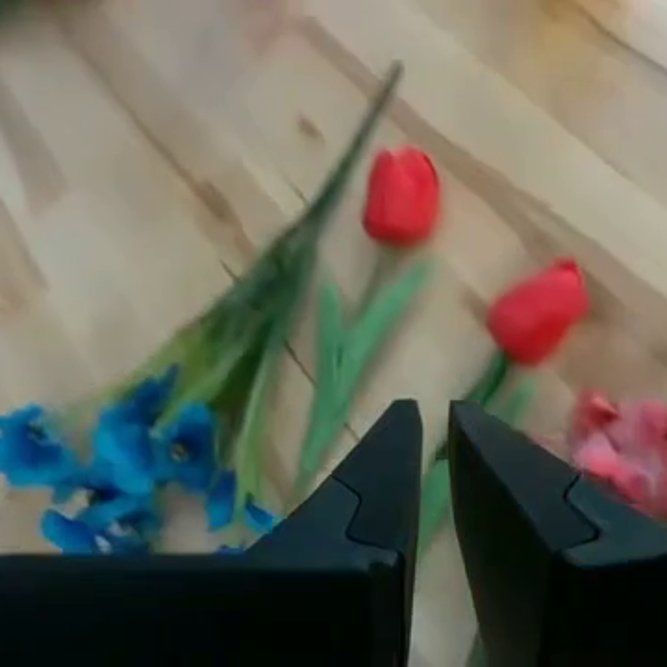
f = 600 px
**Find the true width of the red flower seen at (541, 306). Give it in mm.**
27mm

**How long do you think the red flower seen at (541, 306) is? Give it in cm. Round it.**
4cm

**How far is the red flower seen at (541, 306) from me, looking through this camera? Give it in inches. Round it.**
9in

